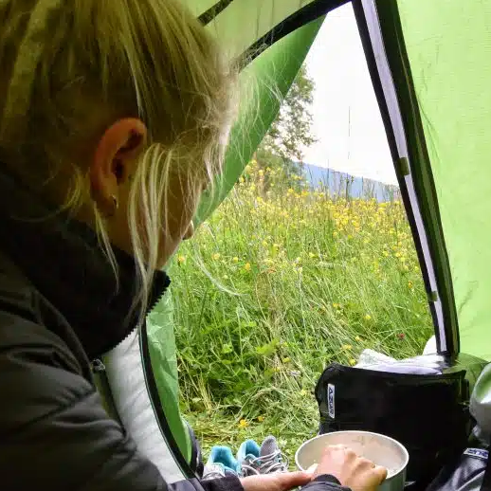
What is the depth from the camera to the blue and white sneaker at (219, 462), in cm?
181.4
